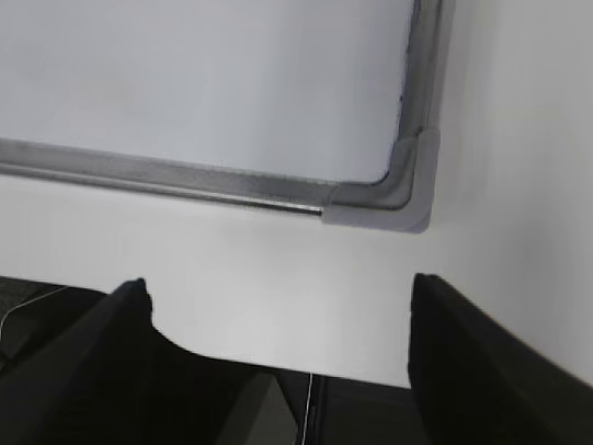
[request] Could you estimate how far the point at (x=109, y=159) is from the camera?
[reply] About 24.7 centimeters.
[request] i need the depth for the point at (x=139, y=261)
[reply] About 25.6 centimeters.
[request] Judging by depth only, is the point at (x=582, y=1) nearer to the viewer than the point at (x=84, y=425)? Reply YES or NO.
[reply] NO.
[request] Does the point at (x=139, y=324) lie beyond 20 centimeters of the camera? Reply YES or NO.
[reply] NO.
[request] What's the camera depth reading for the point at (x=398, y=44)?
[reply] About 23.8 centimeters.
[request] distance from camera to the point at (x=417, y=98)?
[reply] About 23.5 centimeters.
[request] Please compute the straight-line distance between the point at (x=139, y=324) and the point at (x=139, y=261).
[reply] About 15.2 centimeters.
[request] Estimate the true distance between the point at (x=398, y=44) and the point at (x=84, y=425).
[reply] About 20.5 centimeters.
